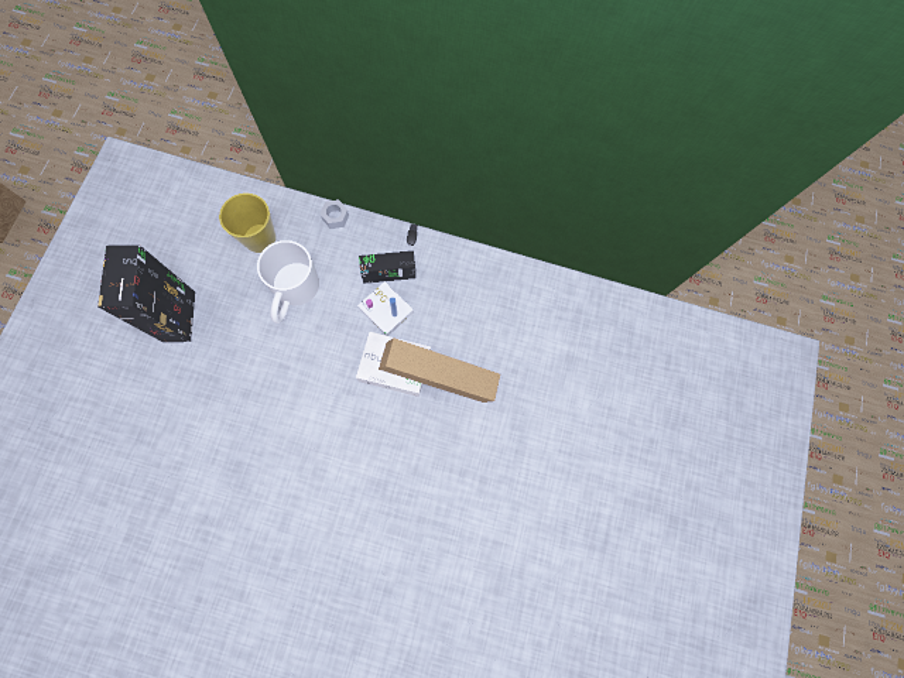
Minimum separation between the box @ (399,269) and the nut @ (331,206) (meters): 0.077 m
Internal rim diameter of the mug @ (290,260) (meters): 0.071 m
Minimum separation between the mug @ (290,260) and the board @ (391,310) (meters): 0.070 m
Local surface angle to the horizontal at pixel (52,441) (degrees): 0 deg
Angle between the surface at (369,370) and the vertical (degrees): 89 deg
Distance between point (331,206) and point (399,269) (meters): 0.166 m
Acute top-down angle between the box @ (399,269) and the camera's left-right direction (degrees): 7 deg
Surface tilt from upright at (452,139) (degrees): 0 deg
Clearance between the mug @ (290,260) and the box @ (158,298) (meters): 0.115 m
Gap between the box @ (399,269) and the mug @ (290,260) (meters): 0.067 m
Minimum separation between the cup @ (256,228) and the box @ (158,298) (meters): 0.093 m
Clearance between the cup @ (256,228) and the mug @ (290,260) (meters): 0.025 m
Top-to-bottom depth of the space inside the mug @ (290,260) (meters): 0.072 m
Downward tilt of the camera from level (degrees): 75 deg
